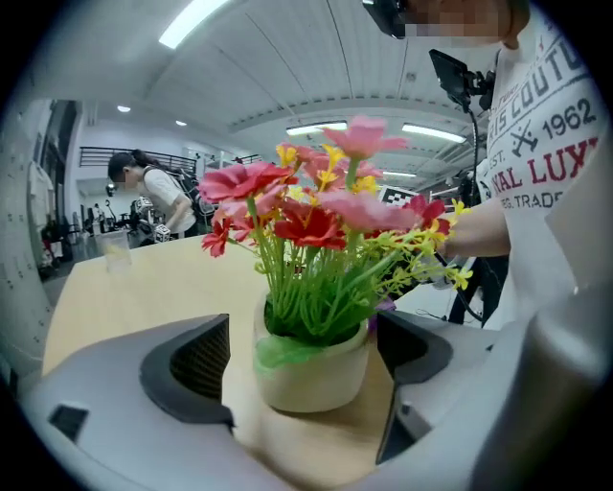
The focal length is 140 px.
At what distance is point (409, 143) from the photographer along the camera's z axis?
2755 mm

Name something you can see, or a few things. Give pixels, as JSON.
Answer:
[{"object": "flower pot", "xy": [309, 373]}]
